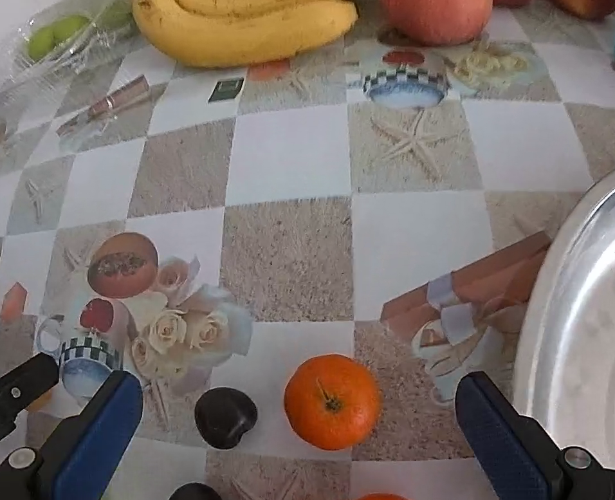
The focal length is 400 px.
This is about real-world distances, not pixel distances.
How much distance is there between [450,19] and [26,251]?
1.059 ft

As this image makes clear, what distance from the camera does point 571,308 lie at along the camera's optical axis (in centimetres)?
14.4

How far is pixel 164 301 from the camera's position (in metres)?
0.20

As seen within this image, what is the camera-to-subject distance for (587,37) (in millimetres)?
211

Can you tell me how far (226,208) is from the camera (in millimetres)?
207

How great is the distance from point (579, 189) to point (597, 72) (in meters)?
0.11

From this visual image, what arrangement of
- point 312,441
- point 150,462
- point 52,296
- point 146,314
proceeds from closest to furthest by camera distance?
point 312,441 → point 150,462 → point 146,314 → point 52,296

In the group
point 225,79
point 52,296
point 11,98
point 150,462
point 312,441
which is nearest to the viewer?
point 312,441

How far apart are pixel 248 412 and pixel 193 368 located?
4.0 centimetres

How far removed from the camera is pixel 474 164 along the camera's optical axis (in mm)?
187

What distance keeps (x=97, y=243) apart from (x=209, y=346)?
105mm

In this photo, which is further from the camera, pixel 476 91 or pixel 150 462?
pixel 476 91

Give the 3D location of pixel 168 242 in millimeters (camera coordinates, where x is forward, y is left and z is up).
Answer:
(208, 76, 4)

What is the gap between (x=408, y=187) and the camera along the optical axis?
0.620ft

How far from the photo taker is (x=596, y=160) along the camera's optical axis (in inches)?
6.79

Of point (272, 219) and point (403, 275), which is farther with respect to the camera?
point (272, 219)

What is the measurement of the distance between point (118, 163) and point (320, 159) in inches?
5.49

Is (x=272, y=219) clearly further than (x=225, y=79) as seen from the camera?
No

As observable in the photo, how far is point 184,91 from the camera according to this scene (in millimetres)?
256

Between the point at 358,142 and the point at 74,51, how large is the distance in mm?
235

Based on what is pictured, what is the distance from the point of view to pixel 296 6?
0.22 m

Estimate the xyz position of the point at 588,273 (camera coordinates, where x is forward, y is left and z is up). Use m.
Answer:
(0.146, -0.128, -0.009)

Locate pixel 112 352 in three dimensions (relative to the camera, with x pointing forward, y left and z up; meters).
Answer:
(0.191, 0.105, -0.055)
